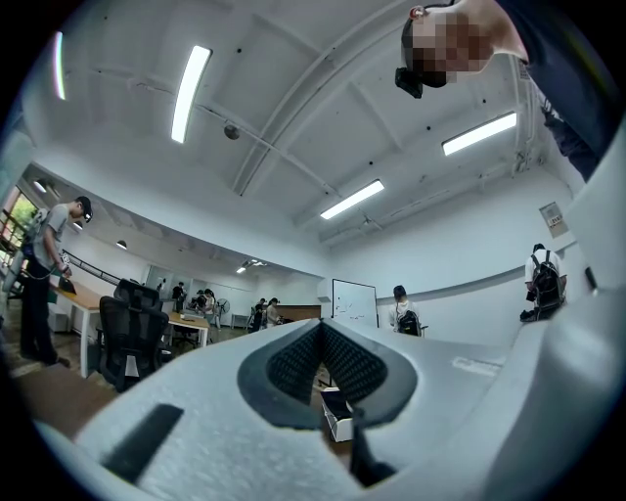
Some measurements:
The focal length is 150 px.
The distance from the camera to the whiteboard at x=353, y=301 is 2.38 metres.
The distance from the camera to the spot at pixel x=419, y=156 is 1.67 metres.
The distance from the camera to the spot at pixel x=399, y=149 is 1.83 metres.
